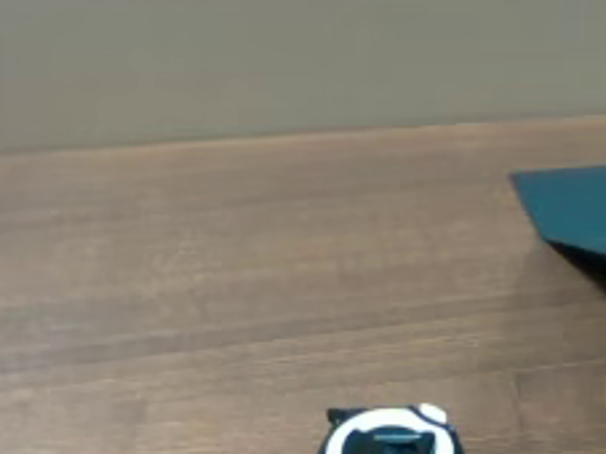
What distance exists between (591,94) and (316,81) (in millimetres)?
198

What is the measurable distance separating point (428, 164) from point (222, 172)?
0.135m

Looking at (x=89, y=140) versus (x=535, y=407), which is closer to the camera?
(x=535, y=407)

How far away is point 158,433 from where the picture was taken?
368mm

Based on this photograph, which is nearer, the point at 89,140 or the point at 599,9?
the point at 599,9

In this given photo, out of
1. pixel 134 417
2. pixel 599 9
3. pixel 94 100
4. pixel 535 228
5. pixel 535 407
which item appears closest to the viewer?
pixel 535 407

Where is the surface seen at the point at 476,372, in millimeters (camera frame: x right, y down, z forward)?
(78, 65, 380)

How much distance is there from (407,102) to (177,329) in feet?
0.883

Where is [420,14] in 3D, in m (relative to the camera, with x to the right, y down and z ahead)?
(0.080, -0.142, 0.584)

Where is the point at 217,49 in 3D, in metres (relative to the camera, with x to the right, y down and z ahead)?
(-0.056, -0.119, 0.599)

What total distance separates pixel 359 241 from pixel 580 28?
0.776ft

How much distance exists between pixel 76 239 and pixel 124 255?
0.041 m

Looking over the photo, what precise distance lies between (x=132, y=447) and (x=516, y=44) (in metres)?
0.385

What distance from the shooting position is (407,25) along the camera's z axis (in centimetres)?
58.8

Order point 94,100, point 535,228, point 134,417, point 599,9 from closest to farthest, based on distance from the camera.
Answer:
point 134,417
point 535,228
point 599,9
point 94,100

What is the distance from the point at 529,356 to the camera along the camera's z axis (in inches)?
15.20

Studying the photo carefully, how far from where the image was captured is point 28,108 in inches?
24.52

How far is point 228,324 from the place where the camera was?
432 millimetres

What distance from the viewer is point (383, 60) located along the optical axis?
0.602 meters

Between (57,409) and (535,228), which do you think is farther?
(535,228)

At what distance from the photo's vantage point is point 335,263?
47.3cm

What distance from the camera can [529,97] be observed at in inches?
24.21

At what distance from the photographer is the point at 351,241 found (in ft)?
1.611
